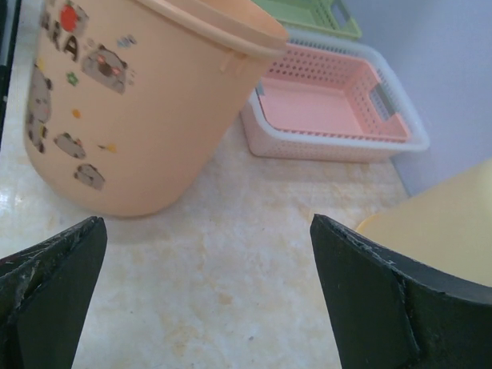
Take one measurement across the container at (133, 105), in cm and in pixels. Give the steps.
True size ~ 21.9 cm
Edge pixels: (28, 100), (246, 100)
Size in pixels = 246 - 28 = 218 px
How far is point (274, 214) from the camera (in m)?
0.546
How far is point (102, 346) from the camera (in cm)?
37.7
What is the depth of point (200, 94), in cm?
29.7
